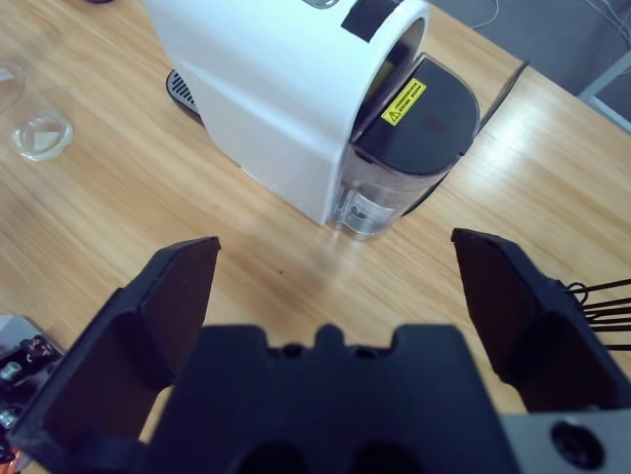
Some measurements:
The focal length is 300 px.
The z-distance from the camera to the spot at pixel (458, 186) is 400 millimeters.
From the look of it, the spot at pixel (365, 36) is 175 millimeters from the camera.
Comparing the spot at pixel (77, 32) with the spot at pixel (239, 136), the object at greater depth is the spot at pixel (77, 32).
From the lens, the spot at pixel (35, 283) is about 328 millimeters away.
Looking through the camera, the spot at pixel (56, 15) is about 445 millimeters away.
The vector from the spot at pixel (458, 186) to the spot at pixel (56, 15) has a length of 614 millimeters.
The depth of the spot at pixel (261, 214) is 369 millimeters.
